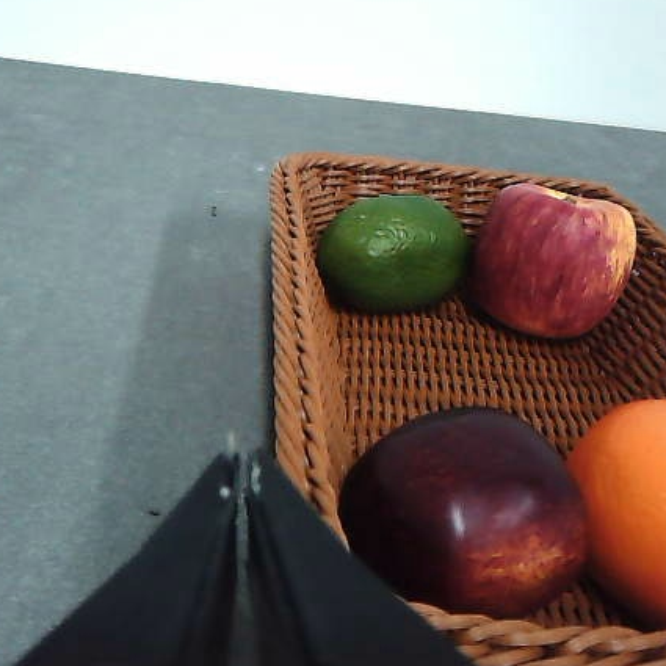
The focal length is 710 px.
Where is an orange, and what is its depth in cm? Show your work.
Position in the image: (660, 508)
Edges: (649, 401), (649, 615)
Apparent size = 615 - 401 = 214 px
Real size ≈ 6.6 cm
Distance from the camera = focal length · real size / apparent size = 710 · 6.6 / 214 = 21.9 cm
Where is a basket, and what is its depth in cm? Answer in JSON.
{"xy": [300, 320], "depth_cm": 25.6}
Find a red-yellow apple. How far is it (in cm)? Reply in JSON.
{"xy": [553, 256], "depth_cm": 32.3}
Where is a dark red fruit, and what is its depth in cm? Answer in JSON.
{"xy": [464, 511], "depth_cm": 19.0}
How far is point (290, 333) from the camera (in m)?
0.251
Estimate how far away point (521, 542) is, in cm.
18.7
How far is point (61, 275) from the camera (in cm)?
38.8
